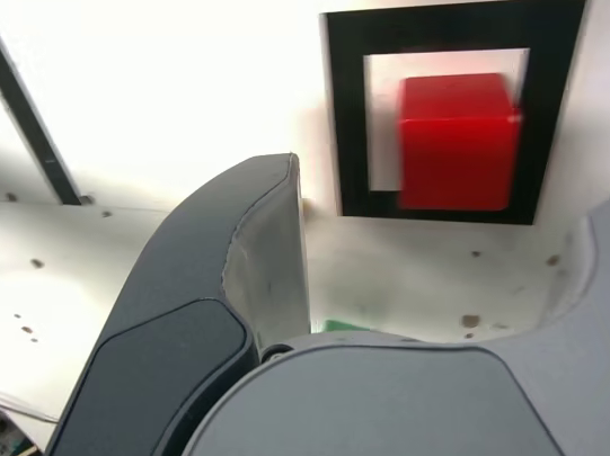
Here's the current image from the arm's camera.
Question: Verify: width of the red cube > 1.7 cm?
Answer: Yes.

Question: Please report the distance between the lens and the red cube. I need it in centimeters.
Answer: 15.4 cm or so.

